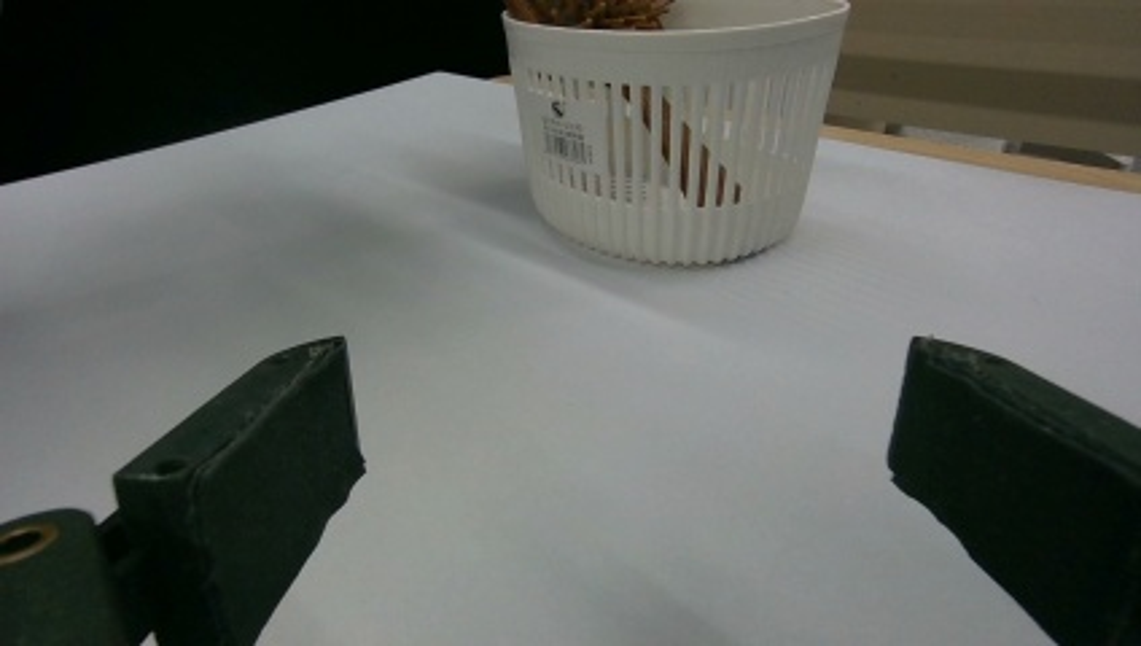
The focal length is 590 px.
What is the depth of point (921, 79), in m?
1.23
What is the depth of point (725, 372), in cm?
21.2
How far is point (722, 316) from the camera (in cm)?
24.0
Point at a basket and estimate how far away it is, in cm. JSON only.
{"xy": [752, 173], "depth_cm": 24.9}
